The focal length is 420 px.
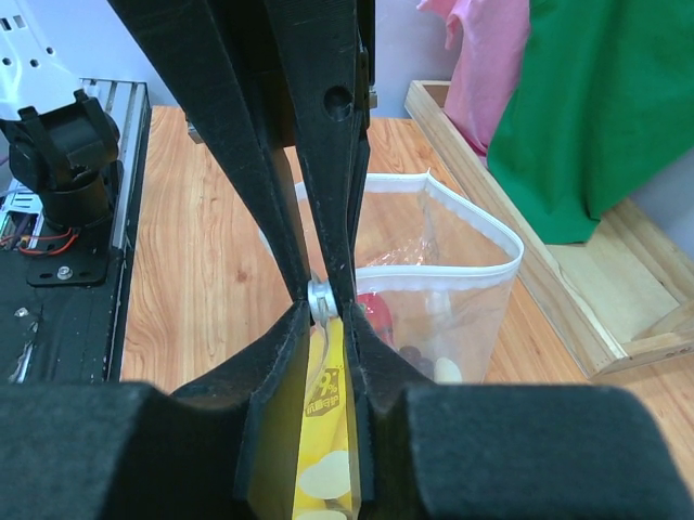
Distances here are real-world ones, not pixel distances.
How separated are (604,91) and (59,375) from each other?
0.666 metres

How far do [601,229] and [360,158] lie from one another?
0.620 m

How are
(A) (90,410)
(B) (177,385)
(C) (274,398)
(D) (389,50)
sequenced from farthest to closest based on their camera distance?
(D) (389,50)
(B) (177,385)
(C) (274,398)
(A) (90,410)

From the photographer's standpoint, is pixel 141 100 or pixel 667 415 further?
pixel 141 100

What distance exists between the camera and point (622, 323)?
535 millimetres

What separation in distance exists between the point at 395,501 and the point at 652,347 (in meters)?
0.541

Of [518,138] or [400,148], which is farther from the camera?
[400,148]

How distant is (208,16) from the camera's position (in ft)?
0.323

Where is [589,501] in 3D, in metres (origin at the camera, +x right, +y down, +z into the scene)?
(0.017, 0.017, 0.028)

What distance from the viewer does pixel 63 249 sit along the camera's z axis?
0.443m

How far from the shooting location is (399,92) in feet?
2.621

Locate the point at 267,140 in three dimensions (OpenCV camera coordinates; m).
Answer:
(-0.023, -0.036, 0.128)

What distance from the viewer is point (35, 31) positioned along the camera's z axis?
343mm

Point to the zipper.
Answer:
(466, 271)

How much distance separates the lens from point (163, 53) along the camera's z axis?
0.340 ft

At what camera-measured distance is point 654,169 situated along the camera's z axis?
1.821ft

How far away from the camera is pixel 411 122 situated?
0.769m

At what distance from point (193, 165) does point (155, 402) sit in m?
0.599
